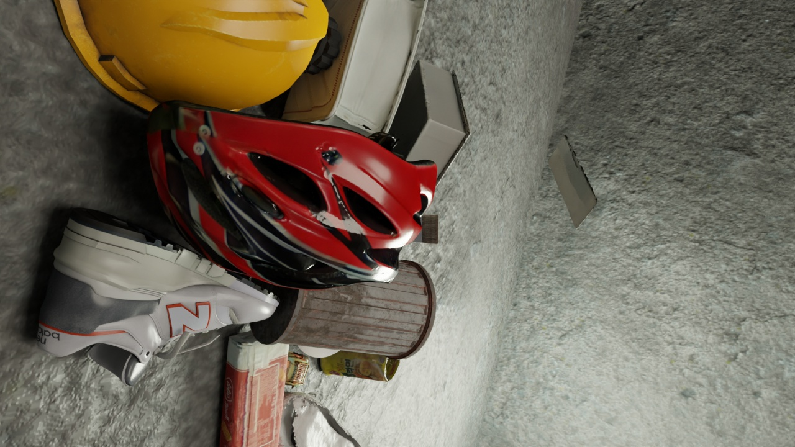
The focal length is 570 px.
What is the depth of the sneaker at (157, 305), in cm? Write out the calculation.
Edge pixels: (64, 227), (272, 314)
True span across the view ≈ 20.1 cm
Span in the image = √((272 - 64)² + (314 - 227)²) = 225 px
Distance from the camera = focal length × true span / span in the image = 570 × 20.1 / 225 = 50.9 cm
